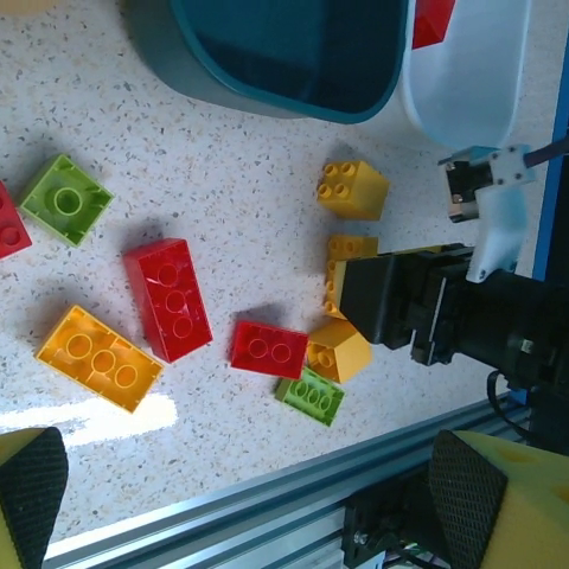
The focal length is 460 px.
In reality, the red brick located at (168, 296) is 35 millimetres wide.
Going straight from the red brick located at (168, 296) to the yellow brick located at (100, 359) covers 49 millimetres.
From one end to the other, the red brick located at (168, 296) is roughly 66 millimetres.
